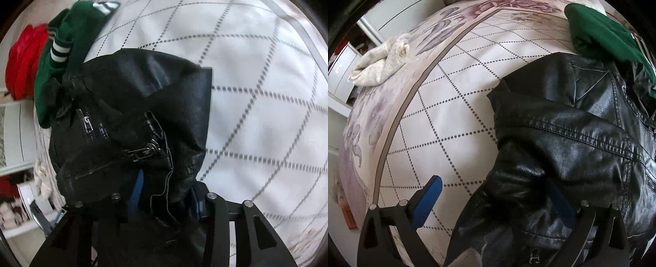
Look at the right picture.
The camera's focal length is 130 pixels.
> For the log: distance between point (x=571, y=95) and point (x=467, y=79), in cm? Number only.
14
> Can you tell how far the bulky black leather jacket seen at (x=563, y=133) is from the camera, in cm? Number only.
9
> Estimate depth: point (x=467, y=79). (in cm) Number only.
17
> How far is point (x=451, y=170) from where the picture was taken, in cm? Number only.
13
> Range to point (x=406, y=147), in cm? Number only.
15
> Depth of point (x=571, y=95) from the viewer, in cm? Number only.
11
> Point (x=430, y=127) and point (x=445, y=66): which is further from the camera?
point (x=445, y=66)
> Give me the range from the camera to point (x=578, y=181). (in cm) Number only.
9
